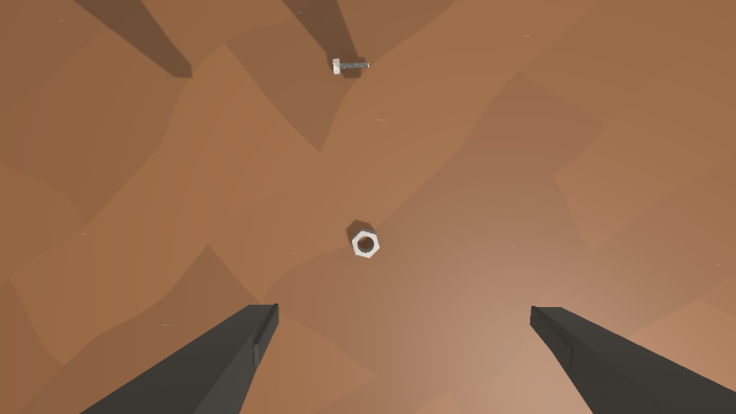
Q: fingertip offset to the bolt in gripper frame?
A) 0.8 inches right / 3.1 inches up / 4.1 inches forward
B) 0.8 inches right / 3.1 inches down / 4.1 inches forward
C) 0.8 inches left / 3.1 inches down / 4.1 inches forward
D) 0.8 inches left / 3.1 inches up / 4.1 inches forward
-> D
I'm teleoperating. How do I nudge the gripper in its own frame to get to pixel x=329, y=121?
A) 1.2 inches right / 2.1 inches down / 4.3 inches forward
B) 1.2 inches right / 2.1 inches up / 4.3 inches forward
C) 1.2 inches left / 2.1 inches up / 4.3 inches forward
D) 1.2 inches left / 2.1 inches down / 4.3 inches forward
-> C
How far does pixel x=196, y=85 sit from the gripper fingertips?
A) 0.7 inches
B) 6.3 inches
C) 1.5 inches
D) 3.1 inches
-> B
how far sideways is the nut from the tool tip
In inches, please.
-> 0.4 inches left
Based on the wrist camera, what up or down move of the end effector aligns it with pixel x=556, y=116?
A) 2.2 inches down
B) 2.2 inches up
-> B
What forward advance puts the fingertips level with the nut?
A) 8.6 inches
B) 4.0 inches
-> B
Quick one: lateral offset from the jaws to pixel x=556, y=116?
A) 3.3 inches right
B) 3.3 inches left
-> A
